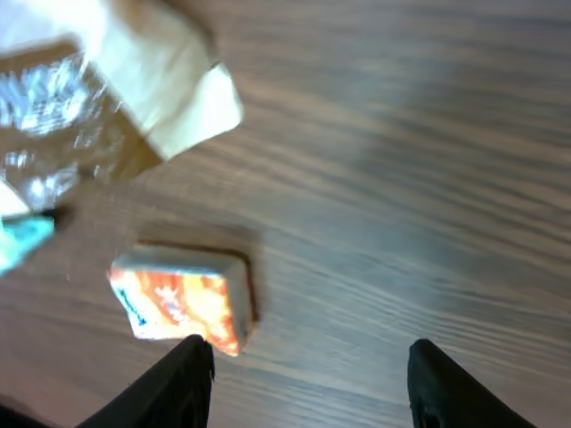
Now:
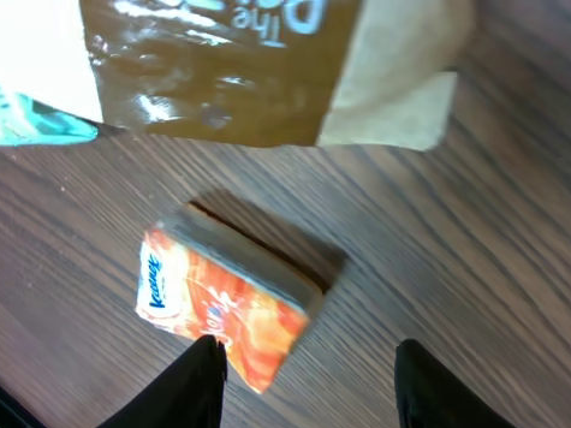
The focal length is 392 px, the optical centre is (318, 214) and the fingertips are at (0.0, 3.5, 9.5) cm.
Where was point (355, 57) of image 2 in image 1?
[123, 92]
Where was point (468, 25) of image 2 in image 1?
[193, 35]
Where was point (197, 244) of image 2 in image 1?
[140, 265]
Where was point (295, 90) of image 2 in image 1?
[108, 132]
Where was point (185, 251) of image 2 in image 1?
[133, 272]
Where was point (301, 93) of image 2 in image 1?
[115, 131]
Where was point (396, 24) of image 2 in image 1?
[124, 64]
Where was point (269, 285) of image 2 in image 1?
[192, 269]
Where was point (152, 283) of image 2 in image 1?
[130, 308]
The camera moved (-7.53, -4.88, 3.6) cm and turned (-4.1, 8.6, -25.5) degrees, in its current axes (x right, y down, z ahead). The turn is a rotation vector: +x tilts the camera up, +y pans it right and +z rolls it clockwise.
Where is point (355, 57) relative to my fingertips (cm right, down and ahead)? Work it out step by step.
Same point in image 1: (123, 92)
Lens distortion: small
Without the rotation = (123, 92) rotated by (4.1, -8.6, 25.5) degrees = (126, -45)
Disparity in x = 126 − 355 = -229 px
Pixels from centre = 126 − 318 = -192 px
Depth = (focal length × move right − pixels from centre × move ahead) / disparity = (392 × (-7.53) − (-192) × 3.6) / (-229) = (-2951.76 − (-691.2)) / (-229) = -2260.56 / (-229) = 9.9 cm
Right of the camera = (x − centre x) × depth / focal length = (355 − 318) × 9.9 / 392 = 0.9 cm
Down from the camera = (y − centre y) × depth / focal length = (57 − 214) × 9.9 / 392 = -4.0 cm
Offset = (right, down, depth) − fingertips = (0.9, -4.0, 9.9) − (0.0, 3.5, 9.5) = (0.9, -7.5, 0.4) cm
Between the fingers? no
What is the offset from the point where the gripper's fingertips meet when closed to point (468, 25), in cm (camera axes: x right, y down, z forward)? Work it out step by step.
Same point in image 1: (193, 35)
Lens distortion: small
Without the rotation = (193, 35) rotated by (4.1, -8.6, 25.5) degrees = (226, -62)
Disparity in x = 226 − 468 = -242 px
Pixels from centre = 226 − 318 = -92 px
Depth = (focal length × move right − pixels from centre × move ahead) / disparity = (392 × (-7.53) − (-92) × 3.6) / (-242) = (-2951.76 − (-331.2)) / (-242) = -2620.56 / (-242) = 10.8 cm
Right of the camera = (x − centre x) × depth / focal length = (468 − 318) × 10.8 / 392 = 4.1 cm
Down from the camera = (y − centre y) × depth / focal length = (25 − 214) × 10.8 / 392 = -5.2 cm
Offset = (right, down, depth) − fingertips = (4.1, -5.2, 10.8) − (0.0, 3.5, 9.5) = (4.1, -8.7, 1.3) cm
Between the fingers? no
